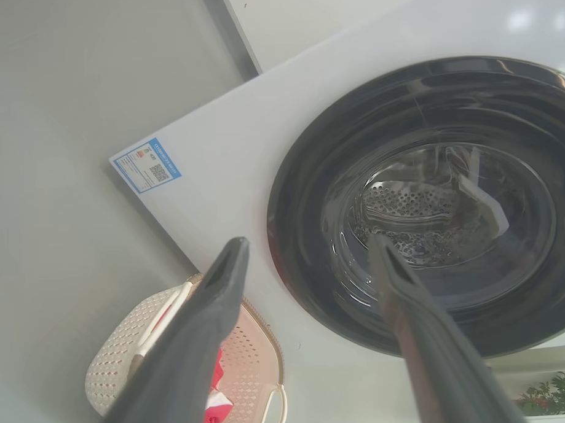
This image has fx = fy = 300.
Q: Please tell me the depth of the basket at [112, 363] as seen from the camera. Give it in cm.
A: It's 39 centimeters away.
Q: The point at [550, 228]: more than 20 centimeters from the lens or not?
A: Yes.
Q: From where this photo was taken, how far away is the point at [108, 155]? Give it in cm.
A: 57 centimeters, roughly.
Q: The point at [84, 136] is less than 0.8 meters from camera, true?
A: Yes.
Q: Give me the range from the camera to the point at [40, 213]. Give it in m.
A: 0.45 meters from the camera.
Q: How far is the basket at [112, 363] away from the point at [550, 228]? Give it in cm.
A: About 59 centimeters apart.
